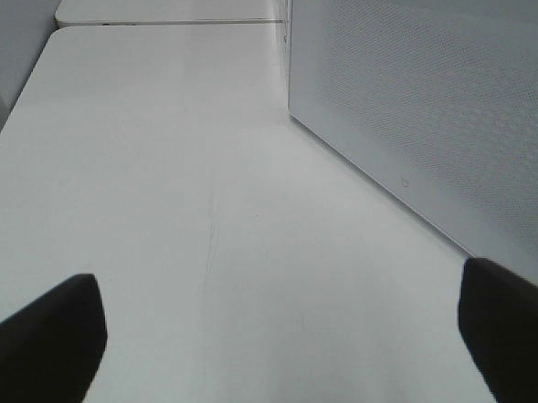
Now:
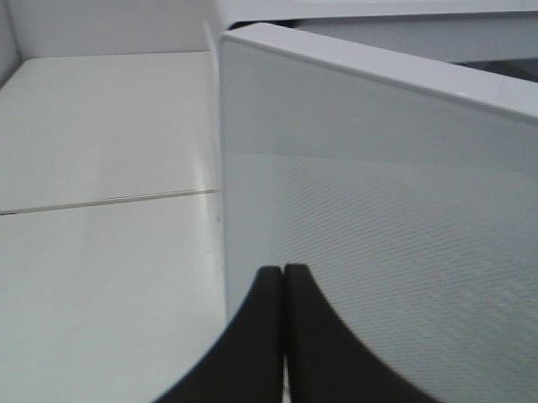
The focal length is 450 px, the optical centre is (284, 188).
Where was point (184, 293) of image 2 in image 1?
[258, 87]
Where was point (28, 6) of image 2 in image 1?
out of view
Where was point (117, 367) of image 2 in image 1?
[216, 123]
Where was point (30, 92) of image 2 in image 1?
out of view
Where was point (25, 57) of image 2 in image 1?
out of view
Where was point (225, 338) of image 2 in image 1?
on the gripper
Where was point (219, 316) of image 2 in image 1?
[282, 103]
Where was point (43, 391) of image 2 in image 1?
[172, 129]
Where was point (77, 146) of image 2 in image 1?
out of view
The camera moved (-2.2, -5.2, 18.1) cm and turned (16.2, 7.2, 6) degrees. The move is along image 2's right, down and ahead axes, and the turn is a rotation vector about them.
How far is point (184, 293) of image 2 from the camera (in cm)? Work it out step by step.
Match in image 1: (258, 87)
Lens distortion: small
Corrected for the turn = (258, 87) rotated by (-16.2, -7.2, -6) degrees = (198, 222)
Parallax in y = 222 - 293 = -71 px
Pixels from centre = 222 - 188 = 34 px
Depth = (focal length × move down - pixels from centre × move ahead) / parallax = (450 × (-5.2) - 34 × 18.1) / (-71) = (-2340 - 615.4) / (-71) = -2955.4 / (-71) = 41.6 cm
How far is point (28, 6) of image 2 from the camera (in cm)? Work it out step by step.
Match in image 1: out of view, so can't triangulate
Estimated depth ≈ 89.3 cm
